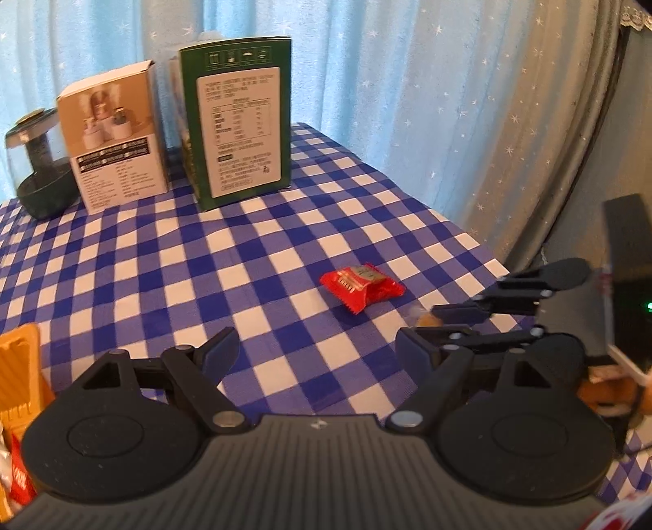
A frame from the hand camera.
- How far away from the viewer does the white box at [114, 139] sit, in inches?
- That's 12.2in.
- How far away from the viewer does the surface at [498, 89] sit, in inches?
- That's 27.1in.
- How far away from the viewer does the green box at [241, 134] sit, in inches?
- That's 12.7in.
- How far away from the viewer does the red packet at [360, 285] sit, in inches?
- That's 9.9in.
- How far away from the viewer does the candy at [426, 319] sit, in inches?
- That's 9.7in.
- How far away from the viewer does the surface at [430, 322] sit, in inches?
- That's 9.6in.
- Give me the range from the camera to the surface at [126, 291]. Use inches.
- Roughly 10.3in from the viewpoint.
